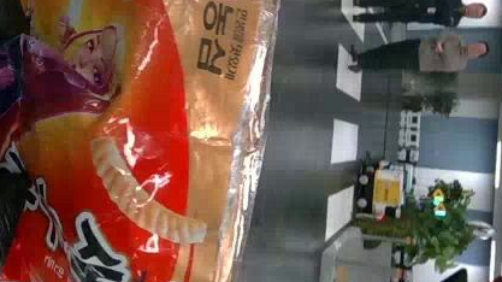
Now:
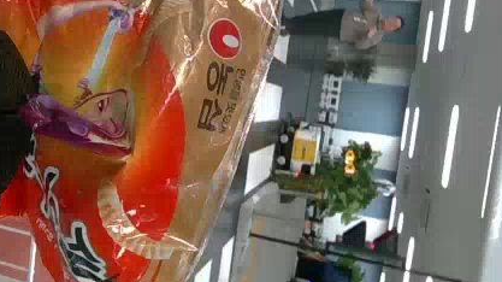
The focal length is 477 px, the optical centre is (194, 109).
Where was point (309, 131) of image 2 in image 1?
[391, 171]
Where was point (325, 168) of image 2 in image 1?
[411, 210]
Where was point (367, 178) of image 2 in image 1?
[461, 221]
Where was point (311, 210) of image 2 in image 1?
[397, 256]
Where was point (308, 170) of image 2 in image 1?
[393, 213]
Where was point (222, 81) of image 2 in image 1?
moved
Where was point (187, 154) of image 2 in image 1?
moved
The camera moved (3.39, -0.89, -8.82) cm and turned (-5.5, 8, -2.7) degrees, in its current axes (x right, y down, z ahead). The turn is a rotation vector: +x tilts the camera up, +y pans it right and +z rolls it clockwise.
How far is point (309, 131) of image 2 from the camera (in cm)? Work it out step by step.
Match in image 1: (391, 171)
Lens distortion: small
Without the rotation = (391, 171) rotated by (5.5, -8, 2.7) degrees = (314, 130)
Shift in x = 314 - 309 = 5 px, too small to triangulate
Estimated depth ≈ 651.8 cm
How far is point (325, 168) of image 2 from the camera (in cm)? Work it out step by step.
Match in image 1: (411, 210)
Lens distortion: small
Without the rotation = (411, 210) rotated by (5.5, -8, 2.7) degrees = (329, 167)
Shift in x = 329 - 325 = 4 px, too small to triangulate
Estimated depth ≈ 654.7 cm
